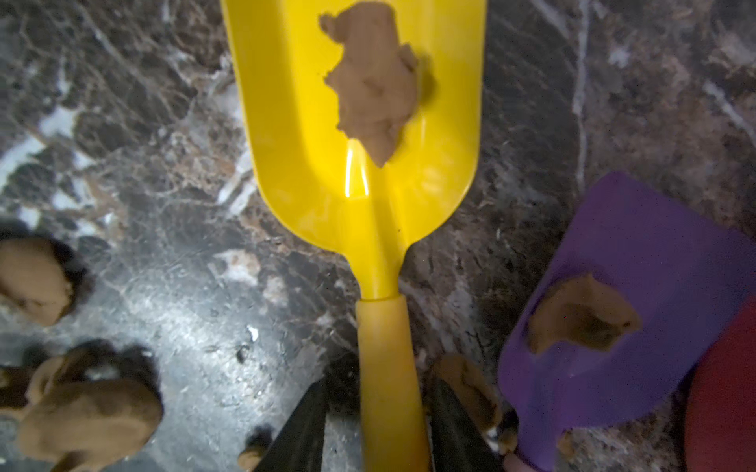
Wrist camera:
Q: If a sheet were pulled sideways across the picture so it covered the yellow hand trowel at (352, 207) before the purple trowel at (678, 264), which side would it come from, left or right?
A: Left
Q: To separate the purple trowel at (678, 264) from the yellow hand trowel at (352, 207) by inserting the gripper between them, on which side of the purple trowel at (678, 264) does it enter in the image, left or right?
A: Left
